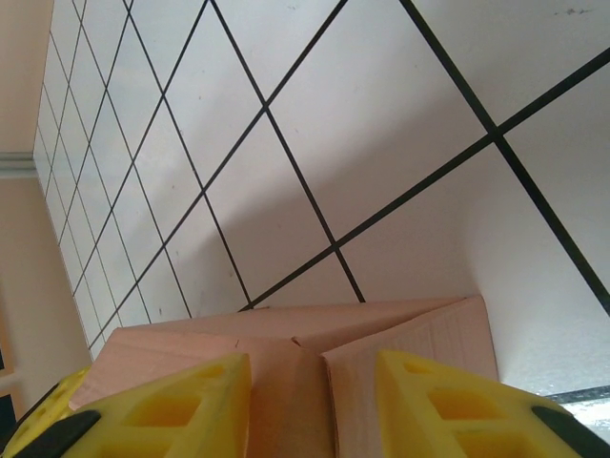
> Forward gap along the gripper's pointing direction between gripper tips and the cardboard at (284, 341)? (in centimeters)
0.9 cm
